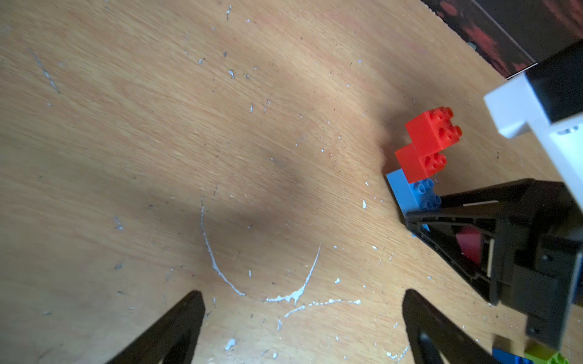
You point straight at the lego located at (434, 134) after moving 10.8 centimetres to the right and 4.8 centimetres up.
The distance from the fingertips to the blue brick located at (416, 197) is 15.0 centimetres.
The forward offset of the lego located at (434, 134) from the gripper's fingertips along the gripper's pointing direction is 9.8 centimetres.
